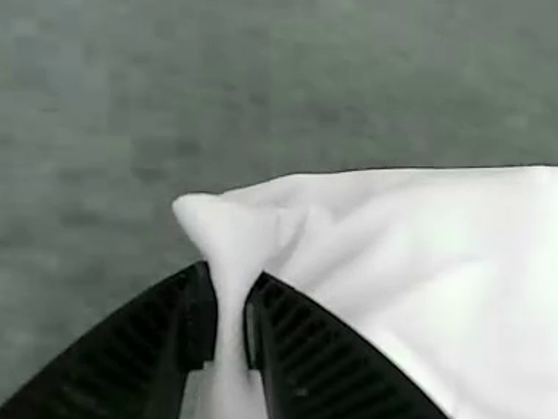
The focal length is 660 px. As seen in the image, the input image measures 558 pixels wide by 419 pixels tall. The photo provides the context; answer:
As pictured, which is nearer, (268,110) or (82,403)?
(82,403)

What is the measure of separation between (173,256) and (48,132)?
7.3 cm

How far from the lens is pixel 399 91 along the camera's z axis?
14.16 inches

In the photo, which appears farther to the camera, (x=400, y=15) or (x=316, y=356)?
(x=400, y=15)

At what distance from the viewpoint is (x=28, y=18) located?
27.9 centimetres

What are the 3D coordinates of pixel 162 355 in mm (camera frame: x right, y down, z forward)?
(-18, 23, 106)

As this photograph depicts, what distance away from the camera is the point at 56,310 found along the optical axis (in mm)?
253

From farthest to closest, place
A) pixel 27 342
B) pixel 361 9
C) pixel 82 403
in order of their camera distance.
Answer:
1. pixel 361 9
2. pixel 27 342
3. pixel 82 403

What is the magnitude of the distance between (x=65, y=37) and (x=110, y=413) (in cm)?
23.0

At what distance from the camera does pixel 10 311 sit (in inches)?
9.69

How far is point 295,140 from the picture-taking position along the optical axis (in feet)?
1.054

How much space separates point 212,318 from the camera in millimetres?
128

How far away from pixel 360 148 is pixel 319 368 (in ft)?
0.797

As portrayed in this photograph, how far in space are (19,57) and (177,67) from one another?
0.228 ft

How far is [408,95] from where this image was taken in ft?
1.186

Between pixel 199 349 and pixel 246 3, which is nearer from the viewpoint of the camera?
pixel 199 349

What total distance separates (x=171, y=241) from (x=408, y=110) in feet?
0.506

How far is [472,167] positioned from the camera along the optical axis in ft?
1.208

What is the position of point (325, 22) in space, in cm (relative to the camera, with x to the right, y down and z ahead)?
(2.5, -10.0, 35.2)

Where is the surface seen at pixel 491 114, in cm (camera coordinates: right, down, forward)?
(12.2, -5.5, 38.5)

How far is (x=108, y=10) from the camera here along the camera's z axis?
0.976 feet

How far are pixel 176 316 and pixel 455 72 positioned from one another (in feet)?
1.008

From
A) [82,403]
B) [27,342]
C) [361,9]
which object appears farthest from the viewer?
[361,9]
